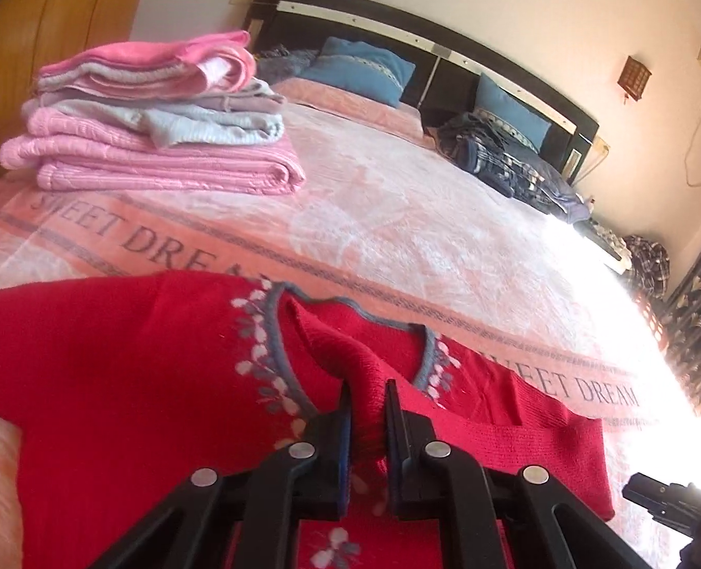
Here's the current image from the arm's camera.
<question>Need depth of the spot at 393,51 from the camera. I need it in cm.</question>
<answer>119.6 cm.</answer>
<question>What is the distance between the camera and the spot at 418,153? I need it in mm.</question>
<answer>960 mm.</answer>
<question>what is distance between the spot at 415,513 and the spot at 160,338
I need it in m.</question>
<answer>0.227 m.</answer>
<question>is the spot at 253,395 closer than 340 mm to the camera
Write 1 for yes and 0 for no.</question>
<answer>1</answer>
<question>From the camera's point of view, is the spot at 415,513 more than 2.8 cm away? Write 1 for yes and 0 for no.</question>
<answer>1</answer>
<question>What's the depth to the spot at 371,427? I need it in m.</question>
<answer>0.093 m.</answer>
